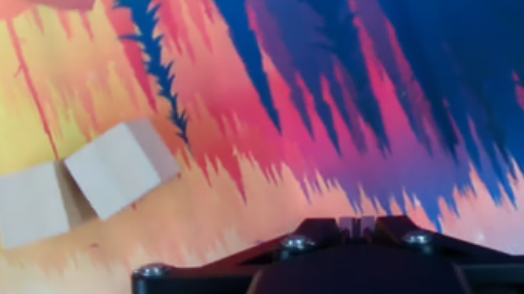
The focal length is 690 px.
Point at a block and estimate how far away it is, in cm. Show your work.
Position in the image: (125, 163)
Edge pixels: (101, 134), (142, 196)
Size in the image = sqrt((142 - 101)^2 + (196 - 134)^2) = 74 px
Physical size: about 3.1 cm
Depth = focal length * physical size / size in the image = 690 * 3.1 / 74 = 28.9 cm
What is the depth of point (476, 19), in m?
0.32
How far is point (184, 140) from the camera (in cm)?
32.2
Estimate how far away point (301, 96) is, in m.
0.32
